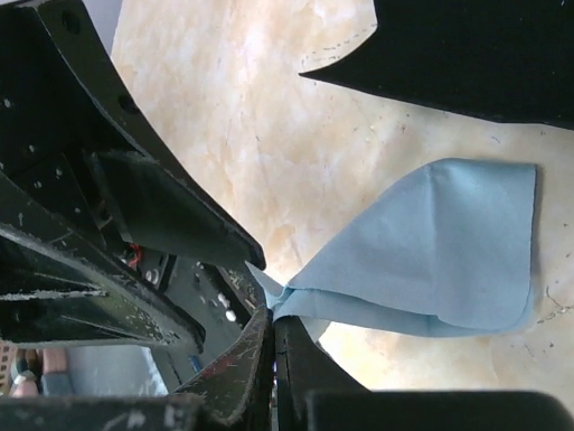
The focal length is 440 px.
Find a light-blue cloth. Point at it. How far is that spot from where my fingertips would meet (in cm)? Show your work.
Where the fingertips would meet: at (278, 314), depth ≈ 14.9 cm
Light-blue cloth: at (432, 262), depth ≈ 17.4 cm
Ahead = object depth - fingertip depth = 17.4 - 14.9 = 2.5 cm
Right of the fingertips ≈ 6.0 cm
Down from the fingertips ≈ -1.7 cm
Distance = sqrt(ahead^2 + right^2 + down^2) = sqrt(2.5^2 + 6.0^2 + (-1.7)^2) = 6.7 cm
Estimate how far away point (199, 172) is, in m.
0.364
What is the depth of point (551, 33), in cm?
14.9
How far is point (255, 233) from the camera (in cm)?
29.7
